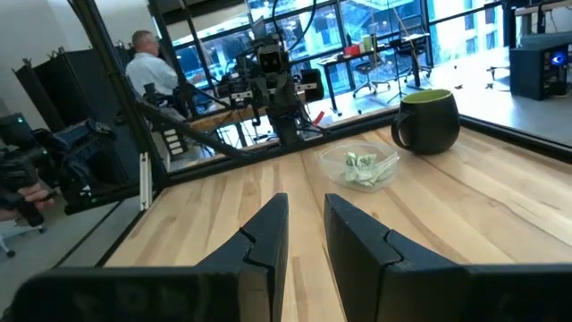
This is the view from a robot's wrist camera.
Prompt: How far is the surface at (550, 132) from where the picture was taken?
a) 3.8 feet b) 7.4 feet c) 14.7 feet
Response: b)

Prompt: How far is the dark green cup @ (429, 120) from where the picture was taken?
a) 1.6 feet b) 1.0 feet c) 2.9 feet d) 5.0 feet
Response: a)

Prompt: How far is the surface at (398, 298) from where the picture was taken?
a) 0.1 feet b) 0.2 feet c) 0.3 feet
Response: b)

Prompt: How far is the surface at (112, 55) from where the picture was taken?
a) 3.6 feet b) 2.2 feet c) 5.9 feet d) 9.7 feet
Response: b)

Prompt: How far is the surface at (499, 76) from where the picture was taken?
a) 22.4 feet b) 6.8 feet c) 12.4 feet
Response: c)

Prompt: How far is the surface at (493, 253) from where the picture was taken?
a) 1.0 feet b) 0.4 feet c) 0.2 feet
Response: a)

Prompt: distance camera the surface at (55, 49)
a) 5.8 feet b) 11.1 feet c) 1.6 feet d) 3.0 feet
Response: b)

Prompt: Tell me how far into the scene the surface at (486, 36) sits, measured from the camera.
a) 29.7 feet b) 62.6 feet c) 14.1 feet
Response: c)

